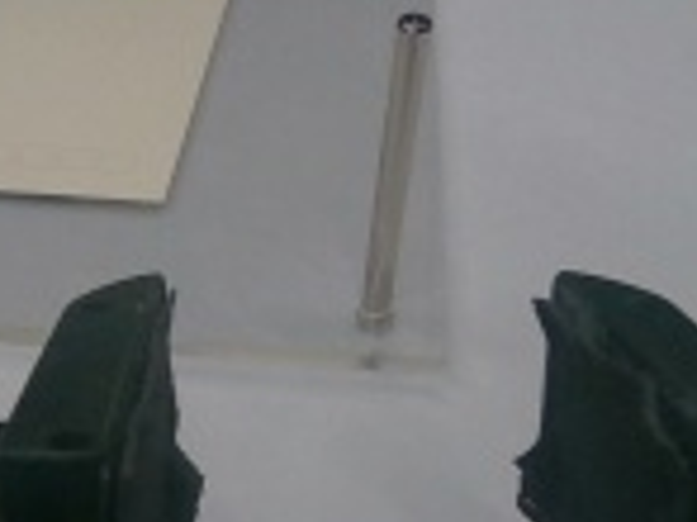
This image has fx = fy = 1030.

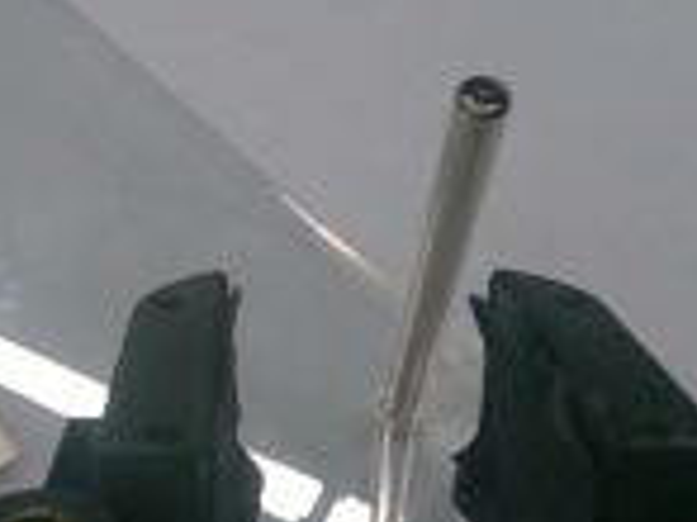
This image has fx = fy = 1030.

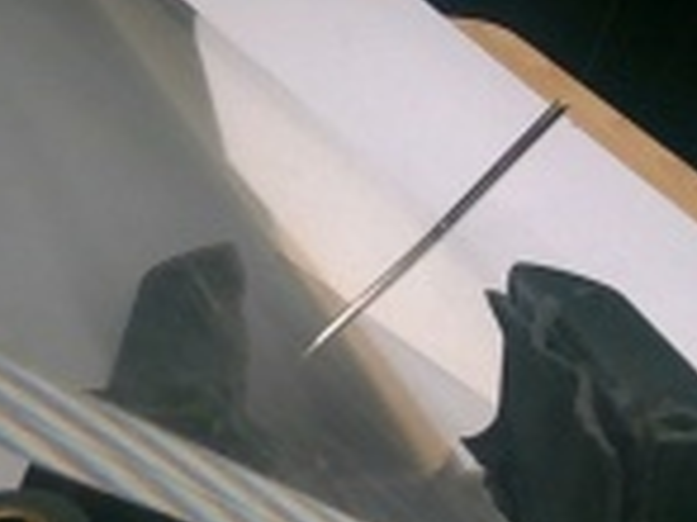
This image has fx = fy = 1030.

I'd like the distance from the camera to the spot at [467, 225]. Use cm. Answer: The camera is 42.9 centimetres from the spot at [467, 225].
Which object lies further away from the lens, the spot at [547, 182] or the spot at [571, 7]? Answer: The spot at [571, 7] is further away.
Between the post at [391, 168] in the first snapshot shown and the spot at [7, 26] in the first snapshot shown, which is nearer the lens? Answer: The post at [391, 168] in the first snapshot shown is closest.
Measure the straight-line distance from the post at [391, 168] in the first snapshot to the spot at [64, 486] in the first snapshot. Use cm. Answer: Close to 13.7 centimetres.
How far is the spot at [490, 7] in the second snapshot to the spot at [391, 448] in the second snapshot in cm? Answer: roughly 11.3 centimetres
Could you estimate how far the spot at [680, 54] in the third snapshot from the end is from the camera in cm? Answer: Estimated at 31.6 centimetres.
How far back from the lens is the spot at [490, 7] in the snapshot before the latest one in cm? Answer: Somewhere near 23.4 centimetres.
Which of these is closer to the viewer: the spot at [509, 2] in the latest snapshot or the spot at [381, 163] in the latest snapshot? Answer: That would be the spot at [381, 163] in the latest snapshot.
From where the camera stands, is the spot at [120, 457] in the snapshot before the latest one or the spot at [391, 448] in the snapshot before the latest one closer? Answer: the spot at [120, 457] in the snapshot before the latest one
